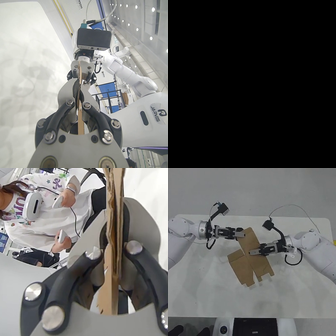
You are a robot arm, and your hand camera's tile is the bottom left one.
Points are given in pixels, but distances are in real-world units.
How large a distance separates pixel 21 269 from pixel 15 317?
0.374ft

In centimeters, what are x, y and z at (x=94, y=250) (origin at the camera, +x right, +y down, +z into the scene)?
(0.6, -0.1, 9.3)

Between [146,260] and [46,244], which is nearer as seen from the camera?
[146,260]

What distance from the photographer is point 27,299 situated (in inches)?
3.07

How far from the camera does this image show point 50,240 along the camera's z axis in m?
1.01

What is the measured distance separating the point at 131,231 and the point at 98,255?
0.03 metres

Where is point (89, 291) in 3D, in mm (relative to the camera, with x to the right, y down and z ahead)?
(3, 21, 96)

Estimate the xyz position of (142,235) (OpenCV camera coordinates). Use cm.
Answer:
(3.7, -1.0, 9.9)

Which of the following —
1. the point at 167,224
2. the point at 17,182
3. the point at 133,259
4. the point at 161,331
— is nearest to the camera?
the point at 161,331

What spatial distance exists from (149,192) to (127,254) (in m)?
0.37

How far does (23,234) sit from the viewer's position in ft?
3.21

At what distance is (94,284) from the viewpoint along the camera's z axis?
0.10 m

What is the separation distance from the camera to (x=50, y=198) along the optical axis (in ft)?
3.00

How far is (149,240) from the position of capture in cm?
9.7

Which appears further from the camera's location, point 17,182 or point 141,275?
point 17,182

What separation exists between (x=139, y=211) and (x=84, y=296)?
0.213 feet

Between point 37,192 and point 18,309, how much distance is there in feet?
2.11

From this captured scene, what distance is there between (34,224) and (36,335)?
3.054ft

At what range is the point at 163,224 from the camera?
0.32 m

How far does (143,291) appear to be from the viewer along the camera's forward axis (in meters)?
0.08

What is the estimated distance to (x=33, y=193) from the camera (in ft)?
2.88

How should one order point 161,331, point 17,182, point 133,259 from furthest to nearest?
point 17,182, point 133,259, point 161,331

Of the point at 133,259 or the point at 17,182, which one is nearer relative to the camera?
the point at 133,259
